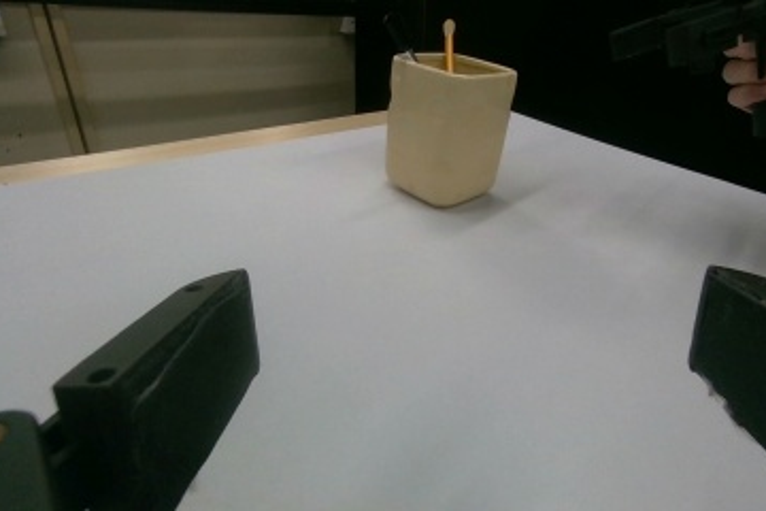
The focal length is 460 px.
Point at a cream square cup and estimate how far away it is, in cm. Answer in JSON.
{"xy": [452, 107], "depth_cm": 34.6}
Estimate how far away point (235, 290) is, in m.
0.082
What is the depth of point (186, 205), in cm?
34.7
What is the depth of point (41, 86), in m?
1.144
